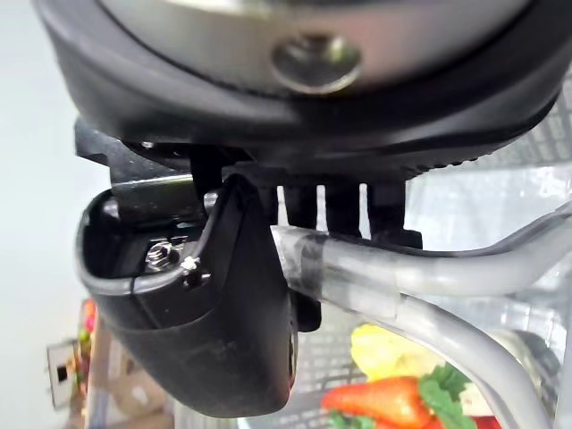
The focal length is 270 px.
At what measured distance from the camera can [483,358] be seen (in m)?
0.081

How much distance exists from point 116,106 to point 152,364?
0.056m

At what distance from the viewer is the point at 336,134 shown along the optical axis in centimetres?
5.2

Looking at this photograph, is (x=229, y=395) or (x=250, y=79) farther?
(x=229, y=395)

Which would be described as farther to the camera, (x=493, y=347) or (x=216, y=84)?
(x=493, y=347)

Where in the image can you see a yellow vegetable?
(393,349)

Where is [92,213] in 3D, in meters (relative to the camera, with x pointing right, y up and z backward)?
(-0.045, 0.001, -0.061)

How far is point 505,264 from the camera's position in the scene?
0.230ft

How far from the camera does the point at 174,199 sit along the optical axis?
0.061 metres

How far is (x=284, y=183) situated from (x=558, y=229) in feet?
0.268

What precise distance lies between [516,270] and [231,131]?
0.078 metres

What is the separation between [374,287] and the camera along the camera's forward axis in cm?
8.1

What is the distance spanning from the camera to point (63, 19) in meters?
0.041

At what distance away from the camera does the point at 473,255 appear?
7.5 cm

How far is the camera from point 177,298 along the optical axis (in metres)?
0.051

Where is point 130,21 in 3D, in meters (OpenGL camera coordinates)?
(-0.024, 0.030, -0.040)

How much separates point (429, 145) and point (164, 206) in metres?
0.060
